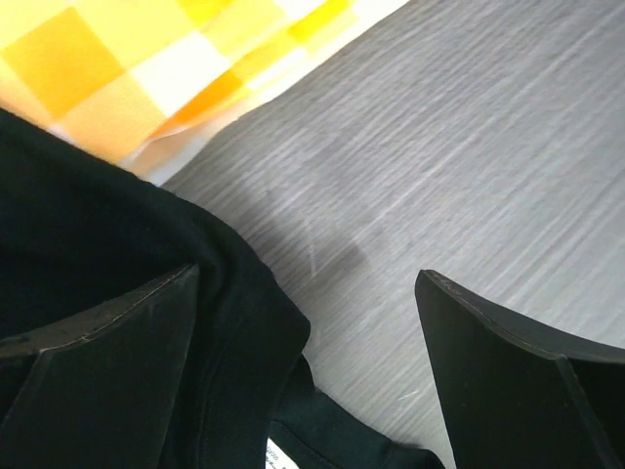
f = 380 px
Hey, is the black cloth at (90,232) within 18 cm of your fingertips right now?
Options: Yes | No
Yes

